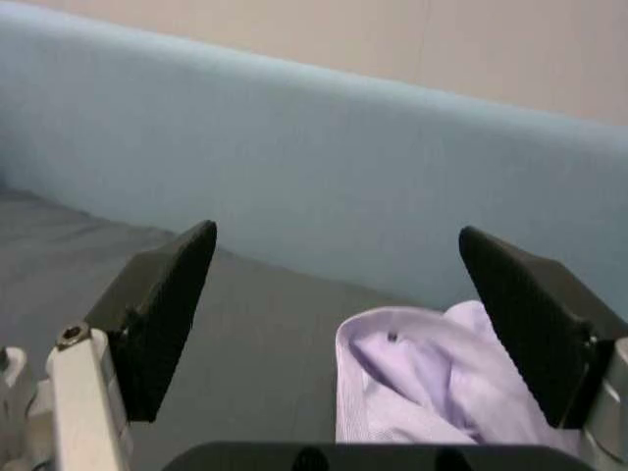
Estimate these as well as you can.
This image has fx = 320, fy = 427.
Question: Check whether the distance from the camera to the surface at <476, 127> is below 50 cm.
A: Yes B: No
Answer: B: No

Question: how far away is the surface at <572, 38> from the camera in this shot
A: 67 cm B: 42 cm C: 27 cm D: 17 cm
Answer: A: 67 cm

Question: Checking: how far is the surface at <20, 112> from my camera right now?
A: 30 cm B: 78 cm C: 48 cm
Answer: B: 78 cm

